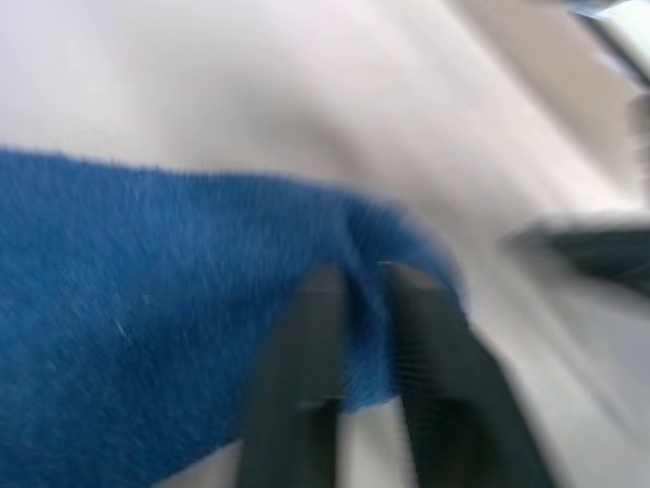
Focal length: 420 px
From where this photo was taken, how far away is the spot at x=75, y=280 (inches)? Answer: 3.3 inches
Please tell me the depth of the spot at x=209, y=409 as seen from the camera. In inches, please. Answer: 3.2 inches
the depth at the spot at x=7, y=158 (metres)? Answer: 0.091 metres
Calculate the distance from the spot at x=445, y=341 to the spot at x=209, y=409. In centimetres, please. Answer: 4.8 centimetres
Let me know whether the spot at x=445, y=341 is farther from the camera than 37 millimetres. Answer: Yes
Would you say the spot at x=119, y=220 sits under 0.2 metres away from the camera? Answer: Yes
